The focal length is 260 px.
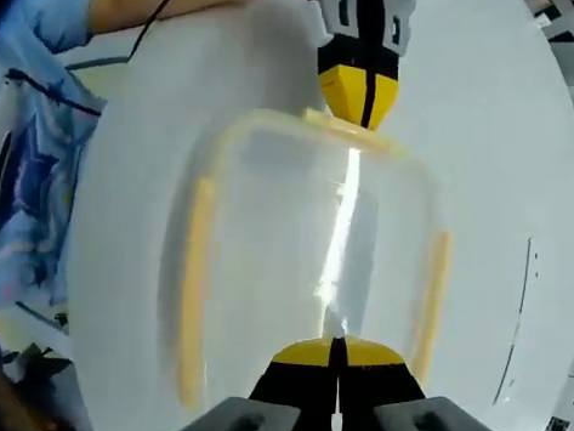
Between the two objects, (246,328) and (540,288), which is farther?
(540,288)

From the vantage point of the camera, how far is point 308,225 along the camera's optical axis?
20.4 centimetres

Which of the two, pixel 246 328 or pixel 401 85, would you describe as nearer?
pixel 246 328

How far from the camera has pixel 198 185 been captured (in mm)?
191

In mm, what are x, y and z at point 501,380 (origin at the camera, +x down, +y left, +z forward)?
(273, -334, 238)

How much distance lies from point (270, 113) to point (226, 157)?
5.3 cm

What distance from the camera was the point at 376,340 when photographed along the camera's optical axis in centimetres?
20.6

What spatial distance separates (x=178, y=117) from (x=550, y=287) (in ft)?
2.111

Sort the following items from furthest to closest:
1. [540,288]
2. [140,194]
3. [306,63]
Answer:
[540,288] → [306,63] → [140,194]

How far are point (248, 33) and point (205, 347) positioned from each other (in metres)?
0.288

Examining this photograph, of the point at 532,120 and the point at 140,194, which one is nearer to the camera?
the point at 140,194

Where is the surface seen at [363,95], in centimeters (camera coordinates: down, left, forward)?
(-7.5, -4.4, 14.1)

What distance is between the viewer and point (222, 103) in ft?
0.655

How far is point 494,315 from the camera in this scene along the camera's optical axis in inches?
9.45

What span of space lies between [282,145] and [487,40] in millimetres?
514

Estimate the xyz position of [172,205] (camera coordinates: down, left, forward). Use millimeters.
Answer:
(-8, 89, 185)

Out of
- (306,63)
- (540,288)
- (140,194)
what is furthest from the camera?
(540,288)

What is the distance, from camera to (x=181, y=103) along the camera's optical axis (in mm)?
193

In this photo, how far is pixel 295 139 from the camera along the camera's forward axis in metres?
0.209

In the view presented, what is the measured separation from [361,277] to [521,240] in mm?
290

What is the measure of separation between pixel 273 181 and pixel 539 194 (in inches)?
18.24

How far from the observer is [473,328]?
9.09 inches

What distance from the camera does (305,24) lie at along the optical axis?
224 mm
